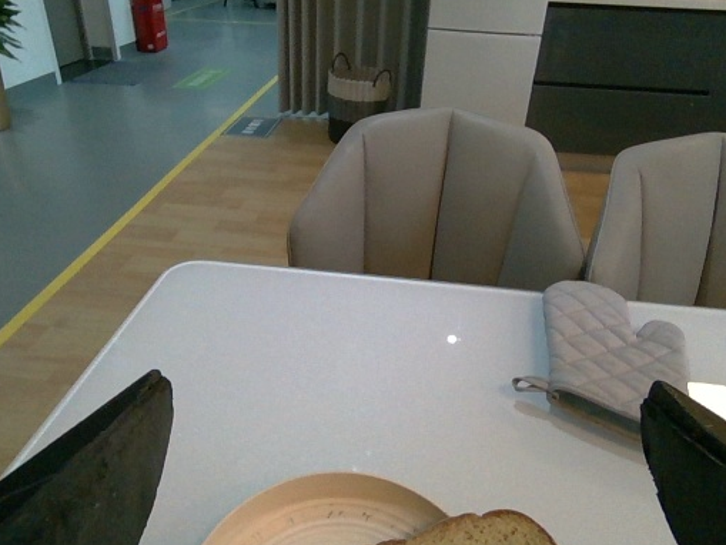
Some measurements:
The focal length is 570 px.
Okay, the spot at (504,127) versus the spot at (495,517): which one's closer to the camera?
the spot at (495,517)

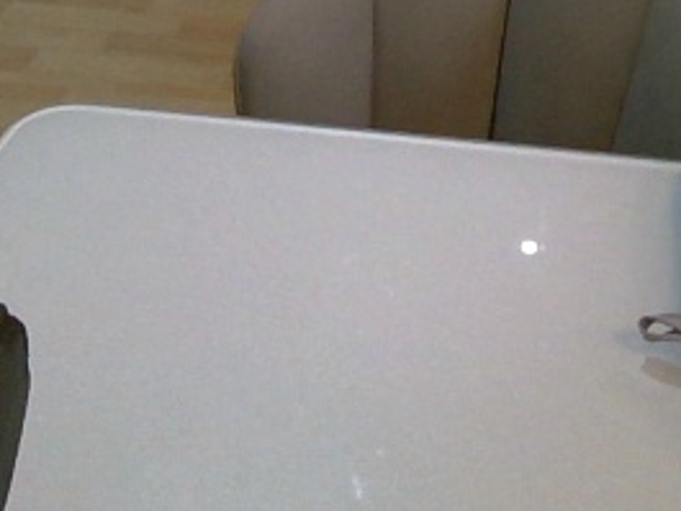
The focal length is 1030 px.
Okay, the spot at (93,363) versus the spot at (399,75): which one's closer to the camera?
the spot at (93,363)

